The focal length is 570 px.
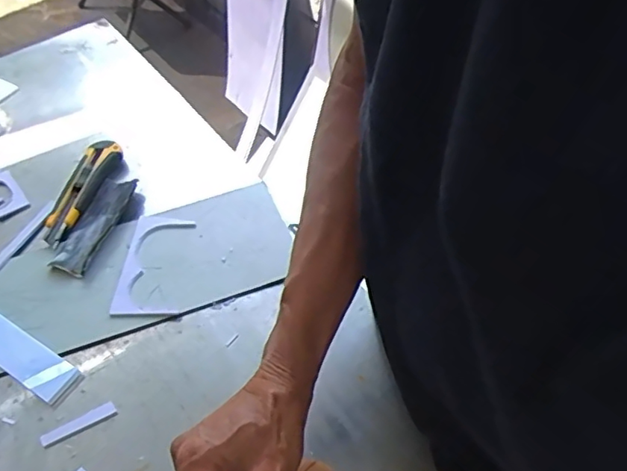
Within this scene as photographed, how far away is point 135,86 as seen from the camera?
1.041 metres

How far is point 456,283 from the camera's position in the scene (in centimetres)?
27.4

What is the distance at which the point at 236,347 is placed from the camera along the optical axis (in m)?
0.522

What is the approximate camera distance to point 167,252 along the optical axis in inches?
23.37

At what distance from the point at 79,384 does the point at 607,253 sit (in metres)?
0.436

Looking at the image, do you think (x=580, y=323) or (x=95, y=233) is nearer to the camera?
(x=580, y=323)

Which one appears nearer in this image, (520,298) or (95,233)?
(520,298)

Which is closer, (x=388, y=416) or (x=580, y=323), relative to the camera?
(x=580, y=323)

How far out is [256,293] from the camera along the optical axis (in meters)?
0.560

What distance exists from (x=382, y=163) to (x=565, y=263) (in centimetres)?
10.4

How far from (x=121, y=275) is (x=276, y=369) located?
0.269 meters

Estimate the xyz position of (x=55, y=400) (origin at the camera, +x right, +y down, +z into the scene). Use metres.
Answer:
(-0.233, 0.149, 0.488)

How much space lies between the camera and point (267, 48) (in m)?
1.623

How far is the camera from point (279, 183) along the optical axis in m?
1.599

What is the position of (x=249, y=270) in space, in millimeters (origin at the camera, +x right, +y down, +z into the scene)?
(-66, 36, 576)

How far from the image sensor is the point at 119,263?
1.933ft

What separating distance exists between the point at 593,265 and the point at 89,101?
84.8cm

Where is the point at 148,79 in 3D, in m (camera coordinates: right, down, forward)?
(-0.312, -0.292, 1.070)

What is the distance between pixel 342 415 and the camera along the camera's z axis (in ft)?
1.610

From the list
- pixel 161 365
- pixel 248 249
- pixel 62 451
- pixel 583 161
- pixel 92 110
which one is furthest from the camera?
pixel 92 110

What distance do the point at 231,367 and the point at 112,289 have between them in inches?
6.17

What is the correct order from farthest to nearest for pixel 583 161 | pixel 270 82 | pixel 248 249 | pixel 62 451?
pixel 270 82, pixel 248 249, pixel 62 451, pixel 583 161

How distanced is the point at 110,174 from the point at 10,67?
1.059ft
